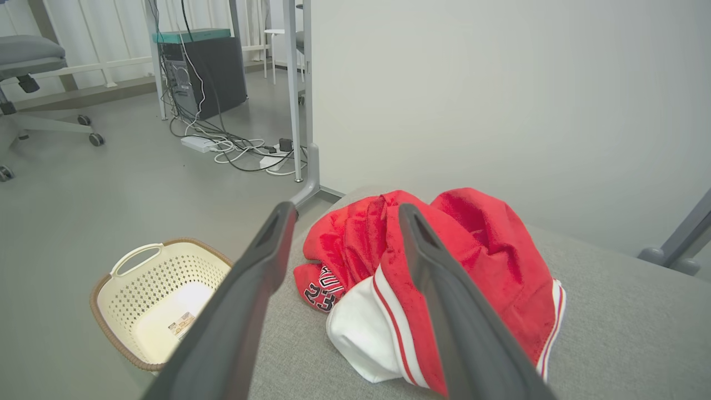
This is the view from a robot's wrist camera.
- distance from camera to the spot at pixel x=113, y=36: 207 cm
- estimated 3D distance, the spot at pixel x=366, y=310 to the spot at pixel x=113, y=36: 303 cm
- the spot at pixel x=410, y=338 observed depth: 19 cm
- the spot at pixel x=324, y=380 distance from lens: 23 cm
- range delta the spot at pixel x=257, y=62 minus the spot at pixel x=621, y=233: 248 cm
